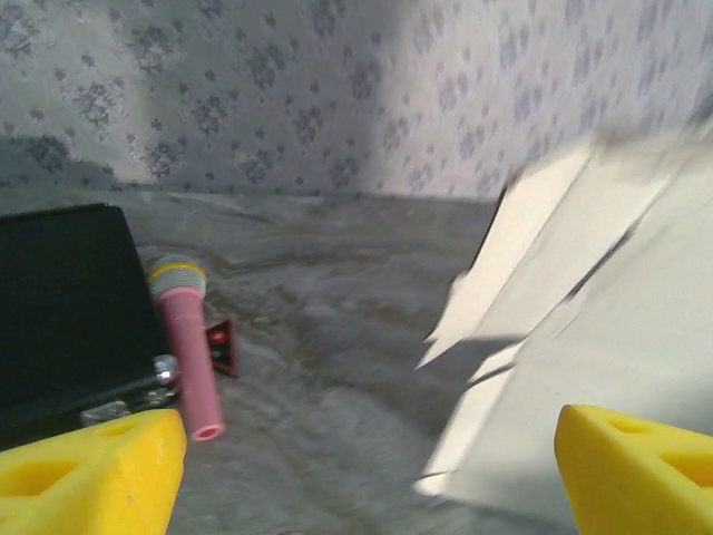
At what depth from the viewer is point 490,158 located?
64.7 centimetres

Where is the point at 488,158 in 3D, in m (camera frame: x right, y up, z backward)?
(0.188, 0.162, -0.647)

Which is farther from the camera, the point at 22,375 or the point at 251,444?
the point at 251,444

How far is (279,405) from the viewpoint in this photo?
380 millimetres

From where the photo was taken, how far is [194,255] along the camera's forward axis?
1.566 ft

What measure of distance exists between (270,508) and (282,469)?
29 millimetres

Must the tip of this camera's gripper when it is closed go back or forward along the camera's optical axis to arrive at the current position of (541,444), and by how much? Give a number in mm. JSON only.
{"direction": "forward", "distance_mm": 202}

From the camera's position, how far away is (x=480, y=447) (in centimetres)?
30.3

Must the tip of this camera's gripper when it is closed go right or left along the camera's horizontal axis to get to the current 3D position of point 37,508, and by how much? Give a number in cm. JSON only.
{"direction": "left", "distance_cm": 4.4}

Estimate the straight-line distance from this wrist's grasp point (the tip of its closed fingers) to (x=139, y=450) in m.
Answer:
0.044

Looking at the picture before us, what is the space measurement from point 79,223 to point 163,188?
0.177 metres

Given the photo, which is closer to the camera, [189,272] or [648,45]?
[189,272]

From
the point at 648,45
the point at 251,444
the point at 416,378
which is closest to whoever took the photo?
the point at 251,444

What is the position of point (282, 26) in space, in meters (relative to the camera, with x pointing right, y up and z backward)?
(-0.083, 0.253, -0.454)

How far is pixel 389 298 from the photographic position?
19.75 inches

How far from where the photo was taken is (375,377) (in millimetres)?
423

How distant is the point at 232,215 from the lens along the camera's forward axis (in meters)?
0.538

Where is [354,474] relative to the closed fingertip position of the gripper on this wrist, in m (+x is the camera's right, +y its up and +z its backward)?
(-0.007, -0.132, -0.260)

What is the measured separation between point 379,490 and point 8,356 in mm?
283

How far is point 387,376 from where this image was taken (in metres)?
0.427

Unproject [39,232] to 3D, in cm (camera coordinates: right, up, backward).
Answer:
(-27.2, 3.0, -36.5)

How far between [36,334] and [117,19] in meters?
0.307

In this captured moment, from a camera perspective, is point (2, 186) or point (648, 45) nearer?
point (2, 186)

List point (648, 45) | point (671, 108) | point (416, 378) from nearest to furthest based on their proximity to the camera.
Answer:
point (416, 378) → point (648, 45) → point (671, 108)

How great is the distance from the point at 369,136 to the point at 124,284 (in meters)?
0.353

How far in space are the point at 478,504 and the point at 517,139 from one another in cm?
48.8

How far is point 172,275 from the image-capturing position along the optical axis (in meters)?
0.390
